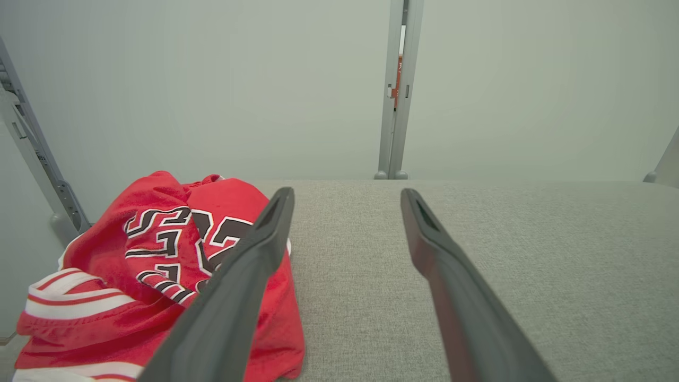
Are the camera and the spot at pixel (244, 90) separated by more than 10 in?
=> yes
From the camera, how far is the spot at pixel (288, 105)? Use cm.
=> 70.2 cm
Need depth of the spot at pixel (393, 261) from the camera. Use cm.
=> 28.6 cm
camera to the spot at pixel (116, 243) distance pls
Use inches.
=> 9.6 in
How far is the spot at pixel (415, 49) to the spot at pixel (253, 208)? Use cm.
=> 61.7 cm
